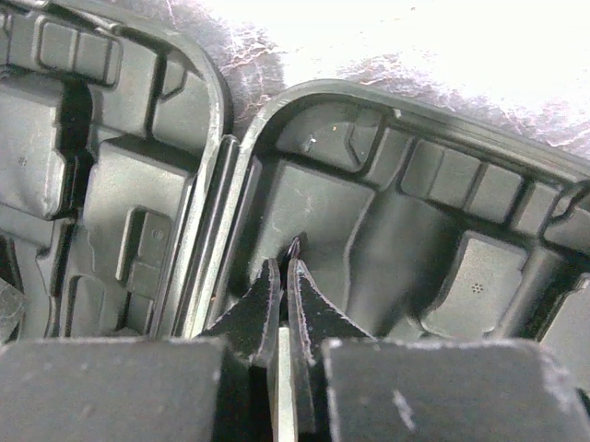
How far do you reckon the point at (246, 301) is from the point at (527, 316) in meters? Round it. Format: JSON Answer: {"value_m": 0.10}
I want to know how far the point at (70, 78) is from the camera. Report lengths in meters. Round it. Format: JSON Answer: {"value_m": 0.16}
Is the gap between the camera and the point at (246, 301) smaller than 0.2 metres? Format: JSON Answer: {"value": true}
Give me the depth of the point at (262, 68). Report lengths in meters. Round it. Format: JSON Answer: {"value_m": 0.15}
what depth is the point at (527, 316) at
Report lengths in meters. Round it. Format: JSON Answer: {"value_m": 0.13}
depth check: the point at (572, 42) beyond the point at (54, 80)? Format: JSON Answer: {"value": false}
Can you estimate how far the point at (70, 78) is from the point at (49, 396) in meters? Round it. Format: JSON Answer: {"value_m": 0.17}
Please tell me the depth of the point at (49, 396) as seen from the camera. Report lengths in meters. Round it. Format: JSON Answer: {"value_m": 0.03}
